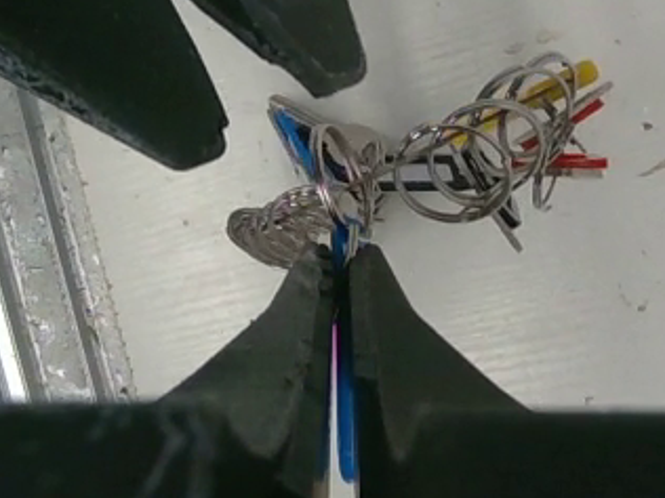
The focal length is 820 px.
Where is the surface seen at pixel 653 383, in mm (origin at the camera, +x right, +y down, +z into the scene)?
(129, 54, 332)

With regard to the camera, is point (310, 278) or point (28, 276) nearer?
point (310, 278)

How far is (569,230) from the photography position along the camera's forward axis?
327 mm

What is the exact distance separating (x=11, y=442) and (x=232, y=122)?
0.311 metres

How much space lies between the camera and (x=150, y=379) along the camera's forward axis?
0.359m

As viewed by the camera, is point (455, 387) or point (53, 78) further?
point (53, 78)

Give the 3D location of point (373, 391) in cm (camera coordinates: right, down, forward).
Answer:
(0.4, 1.4, 8.3)

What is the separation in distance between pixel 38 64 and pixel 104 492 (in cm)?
8.9

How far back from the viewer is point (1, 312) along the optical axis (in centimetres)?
36.5

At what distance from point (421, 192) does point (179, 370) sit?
12.8cm

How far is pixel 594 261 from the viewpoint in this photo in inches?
12.90

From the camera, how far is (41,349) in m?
0.365

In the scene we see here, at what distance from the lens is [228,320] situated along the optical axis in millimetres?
350

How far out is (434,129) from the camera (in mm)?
321

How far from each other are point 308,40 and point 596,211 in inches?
9.68

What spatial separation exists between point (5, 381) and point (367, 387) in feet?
1.060

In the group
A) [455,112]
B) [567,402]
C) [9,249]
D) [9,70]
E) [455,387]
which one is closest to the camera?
[455,387]

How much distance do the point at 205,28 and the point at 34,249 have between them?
0.398ft

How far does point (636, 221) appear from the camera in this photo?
32.3 centimetres

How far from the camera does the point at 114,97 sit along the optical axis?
0.117m

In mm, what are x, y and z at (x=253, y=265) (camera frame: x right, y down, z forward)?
(-33, 6, 346)

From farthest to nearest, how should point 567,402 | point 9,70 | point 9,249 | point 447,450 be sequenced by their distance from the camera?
point 9,249
point 567,402
point 9,70
point 447,450
